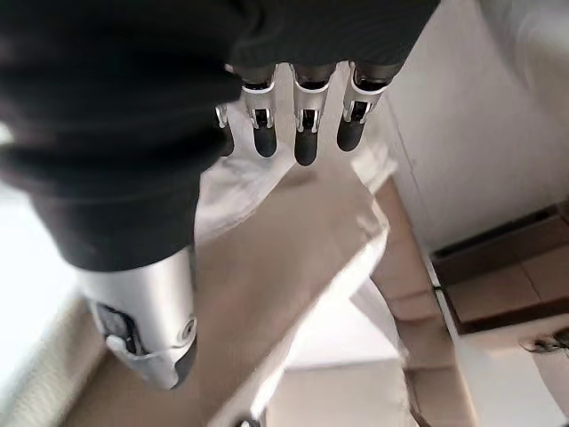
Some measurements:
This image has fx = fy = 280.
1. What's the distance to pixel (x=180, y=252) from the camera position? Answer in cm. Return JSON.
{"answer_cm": 6.8}
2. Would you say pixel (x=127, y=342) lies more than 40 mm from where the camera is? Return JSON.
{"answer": true}
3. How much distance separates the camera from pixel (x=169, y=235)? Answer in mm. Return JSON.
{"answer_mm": 63}
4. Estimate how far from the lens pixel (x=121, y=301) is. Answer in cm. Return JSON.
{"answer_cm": 6.6}
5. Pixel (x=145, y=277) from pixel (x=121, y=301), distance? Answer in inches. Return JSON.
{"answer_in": 0.3}
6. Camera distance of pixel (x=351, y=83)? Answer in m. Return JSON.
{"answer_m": 0.121}
